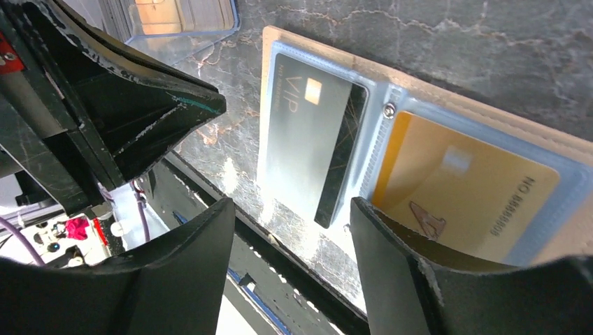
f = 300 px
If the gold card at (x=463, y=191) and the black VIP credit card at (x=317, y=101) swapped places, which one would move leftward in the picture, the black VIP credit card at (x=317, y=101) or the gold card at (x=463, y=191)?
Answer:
The gold card.
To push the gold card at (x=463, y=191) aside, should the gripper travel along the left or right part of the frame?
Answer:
Right.
